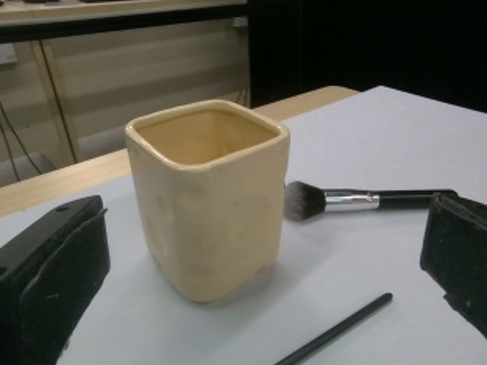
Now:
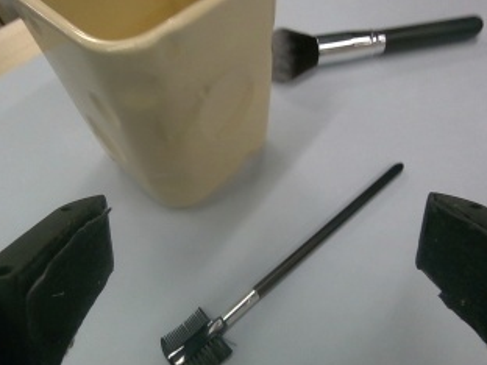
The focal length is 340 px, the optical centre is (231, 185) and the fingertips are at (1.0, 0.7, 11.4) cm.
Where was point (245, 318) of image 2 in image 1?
out of view
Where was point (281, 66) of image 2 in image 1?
[295, 208]
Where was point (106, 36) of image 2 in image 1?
[179, 161]
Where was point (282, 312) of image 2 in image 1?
out of view
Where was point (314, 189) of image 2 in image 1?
[314, 305]
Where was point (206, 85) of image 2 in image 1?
[236, 201]
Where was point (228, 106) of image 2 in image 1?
[249, 221]
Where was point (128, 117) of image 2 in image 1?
[180, 215]
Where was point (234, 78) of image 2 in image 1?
[255, 201]
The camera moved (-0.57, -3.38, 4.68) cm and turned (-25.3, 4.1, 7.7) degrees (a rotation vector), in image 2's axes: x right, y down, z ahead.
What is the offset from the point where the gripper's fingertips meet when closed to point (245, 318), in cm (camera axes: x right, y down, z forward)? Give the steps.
Same point in image 1: out of view, so can't triangulate
Depth ≈ 16.0 cm
Right of the camera = (x - centre x) * depth / focal length = (245 - 231) * 16.0 / 340 = 0.7 cm
Down from the camera = (y - centre y) * depth / focal length = (318 - 185) * 16.0 / 340 = 6.3 cm
From the fingertips = (right, down, depth) - fingertips = (0.7, 6.3, 16.0) - (1.0, 0.7, 11.4) = (-0.3, 5.6, 4.6) cm
Between the fingers? no
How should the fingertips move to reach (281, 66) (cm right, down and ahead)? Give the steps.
Same point in image 1: (295, 208)
Lens distortion: small
Without the rotation = (295, 208) rotated by (25.3, -4.1, -7.7) degrees = (266, 45)
Disparity in y = 45 - 66 = -21 px
Pixels from centre = 45 - 185 = -140 px
Depth = (focal length * move down - pixels from centre * move ahead) / disparity = (340 * (-3.38) - (-140) * 4.68) / (-21) = (-1149.2 - (-655.2)) / (-21) = -494 / (-21) = 23.5 cm
Right of the camera = (x - centre x) * depth / focal length = (281 - 231) * 23.5 / 340 = 3.5 cm
Down from the camera = (y - centre y) * depth / focal length = (66 - 185) * 23.5 / 340 = -8.2 cm
From the fingertips = (right, down, depth) - fingertips = (3.5, -8.2, 23.5) - (1.0, 0.7, 11.4) = (2.5, -8.9, 12.1) cm
Between the fingers? no
